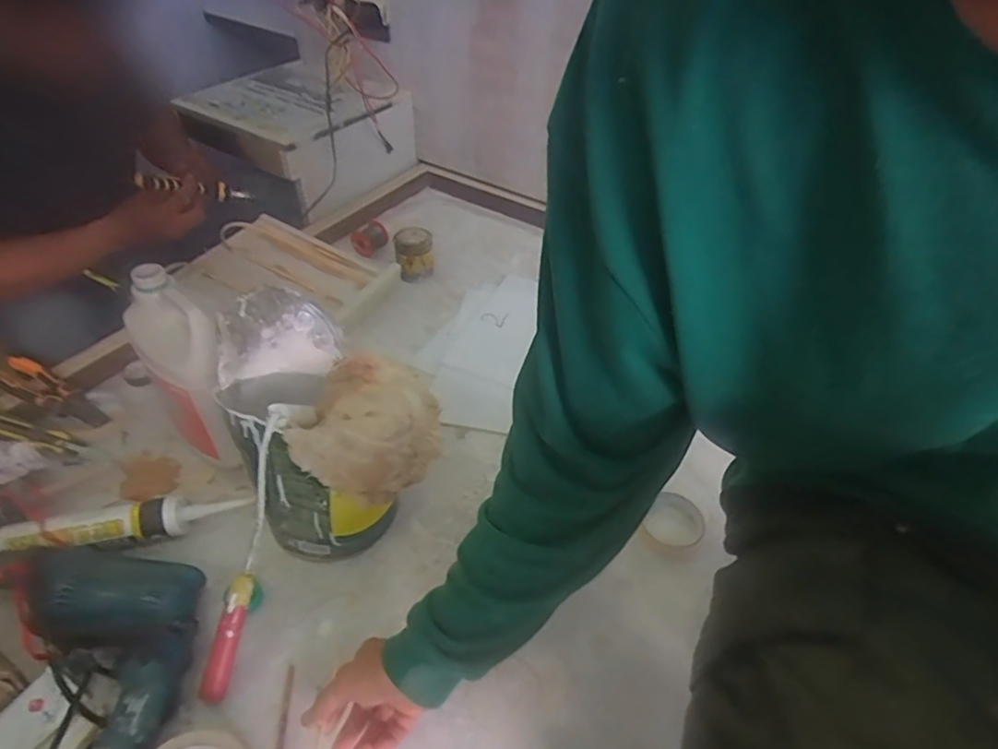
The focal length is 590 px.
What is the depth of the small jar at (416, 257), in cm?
110.1
